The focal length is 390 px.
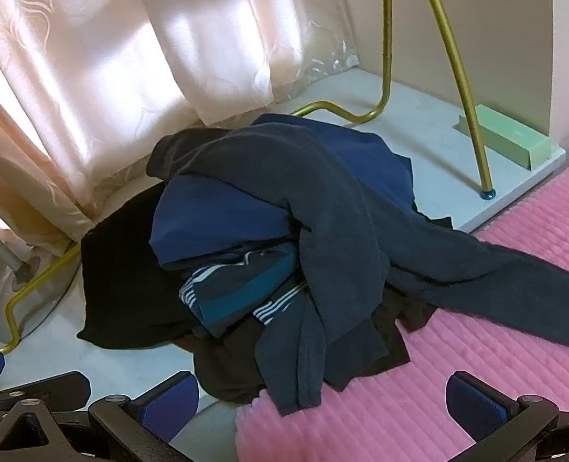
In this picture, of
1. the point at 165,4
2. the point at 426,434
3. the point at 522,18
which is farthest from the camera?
the point at 165,4

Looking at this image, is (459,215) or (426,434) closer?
(426,434)

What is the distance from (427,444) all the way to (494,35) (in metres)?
0.713

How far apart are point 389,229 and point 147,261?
1.463ft

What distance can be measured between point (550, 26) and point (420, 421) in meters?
0.659

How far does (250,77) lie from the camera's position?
1033 mm

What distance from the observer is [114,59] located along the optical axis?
956 mm

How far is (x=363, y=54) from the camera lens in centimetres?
111.9

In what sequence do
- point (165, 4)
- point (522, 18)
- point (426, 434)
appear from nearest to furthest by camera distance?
1. point (426, 434)
2. point (522, 18)
3. point (165, 4)

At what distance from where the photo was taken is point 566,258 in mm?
486

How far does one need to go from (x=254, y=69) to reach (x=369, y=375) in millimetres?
857

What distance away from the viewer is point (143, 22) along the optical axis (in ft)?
3.079

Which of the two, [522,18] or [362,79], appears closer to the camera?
[522,18]

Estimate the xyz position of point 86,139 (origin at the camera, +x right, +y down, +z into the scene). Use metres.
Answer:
(-0.576, -0.281, 1.032)

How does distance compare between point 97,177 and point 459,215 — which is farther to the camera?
point 97,177

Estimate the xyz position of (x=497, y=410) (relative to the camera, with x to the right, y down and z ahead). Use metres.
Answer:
(0.055, 0.045, 0.084)

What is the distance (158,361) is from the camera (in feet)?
2.033

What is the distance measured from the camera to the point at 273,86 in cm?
110.3

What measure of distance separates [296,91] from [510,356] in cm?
95.6

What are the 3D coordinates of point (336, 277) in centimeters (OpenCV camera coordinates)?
(6.1, 5.5, 46.3)

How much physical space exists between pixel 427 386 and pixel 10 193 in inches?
40.00

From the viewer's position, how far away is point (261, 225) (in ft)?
1.662

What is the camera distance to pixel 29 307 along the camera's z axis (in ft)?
2.786
